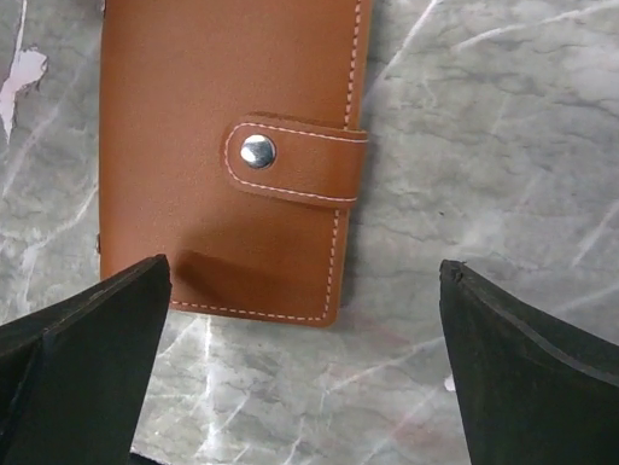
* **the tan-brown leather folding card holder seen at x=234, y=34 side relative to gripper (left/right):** left
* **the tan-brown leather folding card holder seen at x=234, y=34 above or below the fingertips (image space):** above
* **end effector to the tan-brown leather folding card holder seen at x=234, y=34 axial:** 49mm
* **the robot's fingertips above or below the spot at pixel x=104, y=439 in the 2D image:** above
